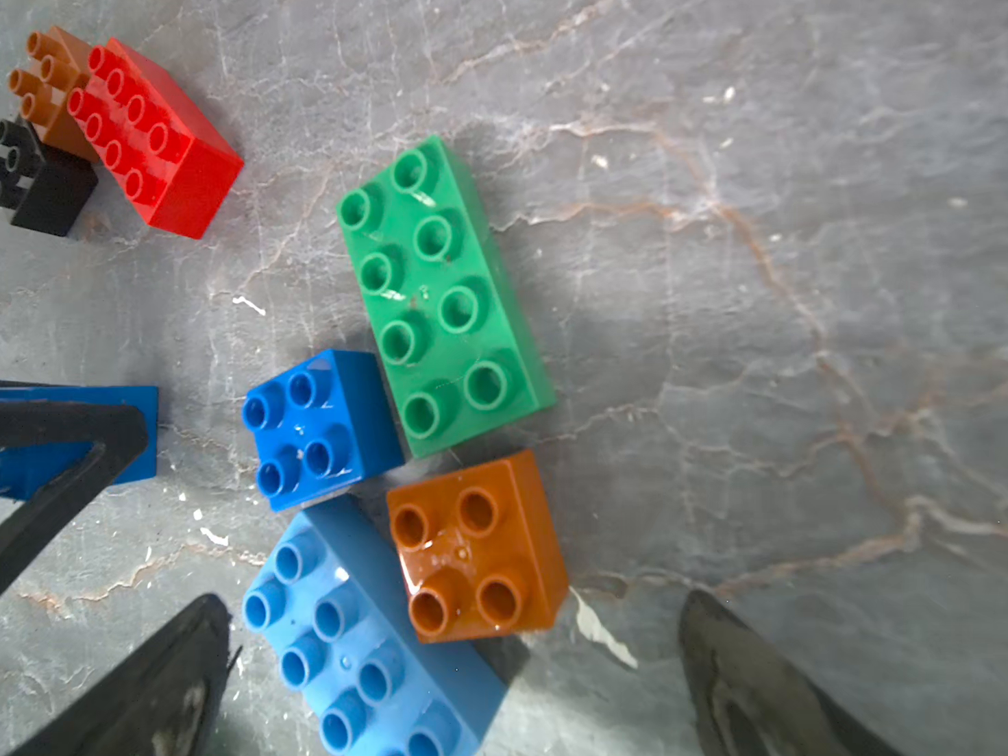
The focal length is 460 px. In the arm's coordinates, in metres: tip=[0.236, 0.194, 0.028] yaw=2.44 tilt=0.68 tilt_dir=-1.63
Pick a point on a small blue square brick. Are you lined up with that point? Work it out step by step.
Small blue square brick: pixel (315, 415)
Spot straight below the gripper: (458, 614)
Gap right in the picture ≈ -0.042 m
Gap up in the picture ≈ 0.037 m
Picture right, in the arm's axes = (cos(yaw), sin(yaw)) = (cos(2.44), sin(2.44)) = (-0.764, 0.645)
Picture up, in the arm's axes = (-sin(yaw), cos(yaw)) = (-0.645, -0.764)
Move = gap right * picture right + gap up * picture up = -0.042 * (-0.764, 0.645) + 0.037 * (-0.645, -0.764) = (0.008, -0.055) m
Target = tip + move = (0.236, 0.194) + (0.008, -0.055) = (0.244, 0.139) m
Length of the move = sqrt(0.008^2 + (-0.055)^2) = 0.056 m
Lined up (within 0.02 m)? 0.056 >= 0.02, so no
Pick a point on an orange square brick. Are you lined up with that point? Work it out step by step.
Orange square brick: pixel (471, 520)
Spot straight below the gripper: (458, 614)
Gap right in the picture ≈ 0.003 m
Gap up in the picture ≈ 0.018 m
Picture right, in the arm's axes = (cos(yaw), sin(yaw)) = (cos(2.44), sin(2.44)) = (-0.764, 0.645)
Picture up, in the arm's axes = (-sin(yaw), cos(yaw)) = (-0.645, -0.764)
Move = gap right * picture right + gap up * picture up = 0.003 * (-0.764, 0.645) + 0.018 * (-0.645, -0.764) = (-0.014, -0.012) m
Target = tip + move = (0.236, 0.194) + (-0.014, -0.012) = (0.222, 0.182) m
Length of the move = sqrt((-0.014)^2 + (-0.012)^2) = 0.018 m
Lined up (within 0.02 m)? 0.018 < 0.02, so yes
